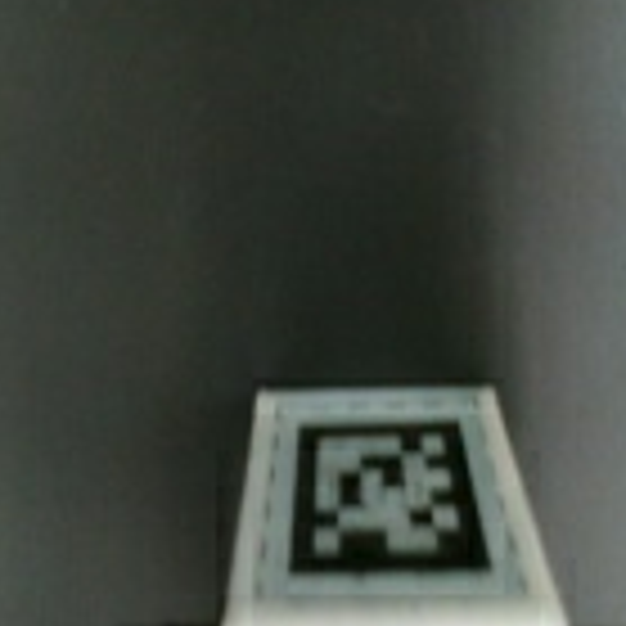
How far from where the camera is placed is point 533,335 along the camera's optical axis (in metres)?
0.090

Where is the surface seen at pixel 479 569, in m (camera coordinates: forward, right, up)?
(0.062, 0.014, -0.013)

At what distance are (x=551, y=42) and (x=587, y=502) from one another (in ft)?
0.114

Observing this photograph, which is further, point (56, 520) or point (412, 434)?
point (56, 520)

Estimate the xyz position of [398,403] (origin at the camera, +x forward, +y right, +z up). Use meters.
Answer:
(0.090, 0.011, -0.006)

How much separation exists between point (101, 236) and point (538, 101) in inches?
2.15

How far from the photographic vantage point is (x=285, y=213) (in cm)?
8.8

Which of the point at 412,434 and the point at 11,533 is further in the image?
the point at 11,533

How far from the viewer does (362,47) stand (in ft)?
0.277

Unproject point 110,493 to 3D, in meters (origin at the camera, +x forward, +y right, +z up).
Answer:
(0.097, -0.027, -0.014)

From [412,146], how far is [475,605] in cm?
3.7

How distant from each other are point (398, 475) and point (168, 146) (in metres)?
0.037

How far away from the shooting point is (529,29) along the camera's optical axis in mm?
83

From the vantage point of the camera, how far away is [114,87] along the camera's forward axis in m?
0.086

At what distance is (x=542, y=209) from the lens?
3.42 inches

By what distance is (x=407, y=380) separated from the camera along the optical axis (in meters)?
0.092

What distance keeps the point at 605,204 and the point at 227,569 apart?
0.184 feet

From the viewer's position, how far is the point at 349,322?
3.57 inches

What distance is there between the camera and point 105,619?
100 mm

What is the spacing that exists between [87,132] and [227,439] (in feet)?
0.092
